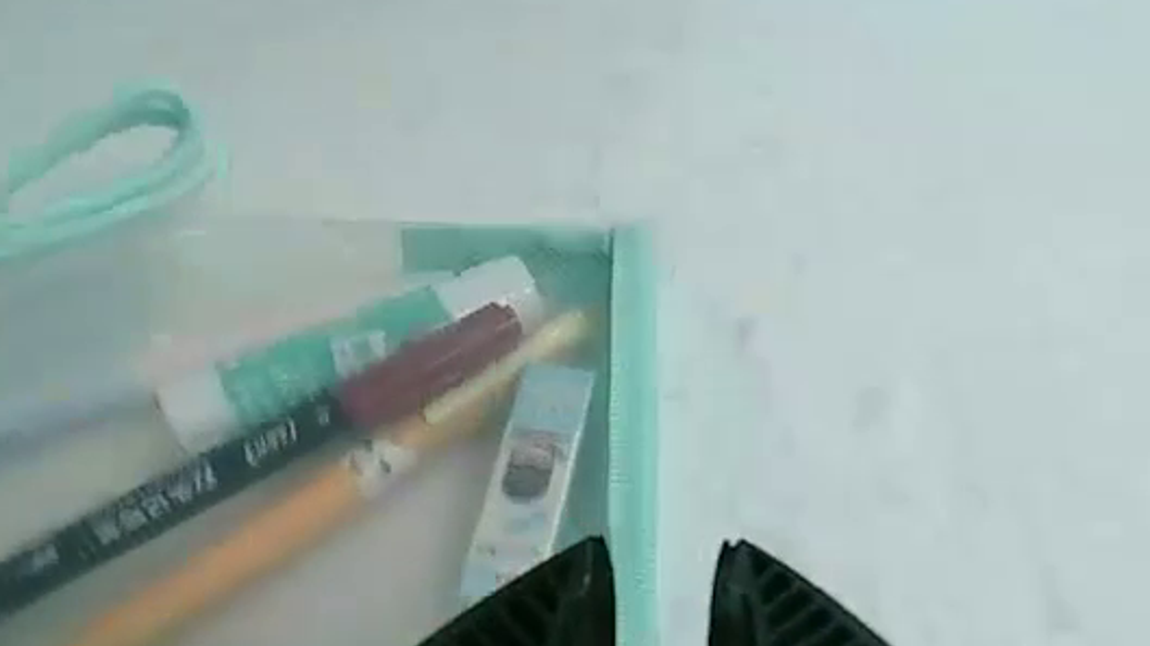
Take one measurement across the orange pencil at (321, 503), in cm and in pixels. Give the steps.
True size ≈ 1.1 cm
Edges: (307, 482), (337, 527)
Size in pixels = √((337 - 307)² + (527 - 482)²) = 54 px
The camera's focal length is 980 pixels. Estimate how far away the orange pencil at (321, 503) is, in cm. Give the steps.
Distance from the camera = focal length · true size / size in pixels = 980 · 1.1 / 54 = 20.0 cm
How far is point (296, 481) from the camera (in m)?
0.217
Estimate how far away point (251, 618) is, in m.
0.202
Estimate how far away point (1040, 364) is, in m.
0.234
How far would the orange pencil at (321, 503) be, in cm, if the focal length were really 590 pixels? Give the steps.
Distance from the camera = focal length · true size / size in pixels = 590 · 1.1 / 54 = 12.0 cm
